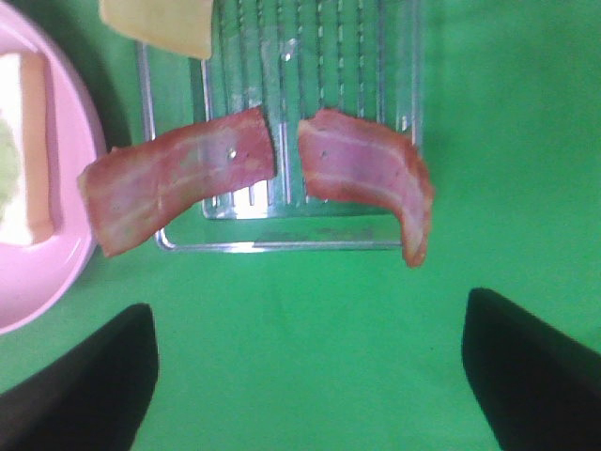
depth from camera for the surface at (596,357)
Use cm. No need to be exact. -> 8
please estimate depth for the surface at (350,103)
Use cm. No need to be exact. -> 26
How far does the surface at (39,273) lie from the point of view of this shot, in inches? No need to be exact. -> 12
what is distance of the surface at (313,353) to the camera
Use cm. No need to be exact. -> 29
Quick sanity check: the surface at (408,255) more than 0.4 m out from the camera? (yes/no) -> no
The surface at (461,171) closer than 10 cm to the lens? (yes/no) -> no
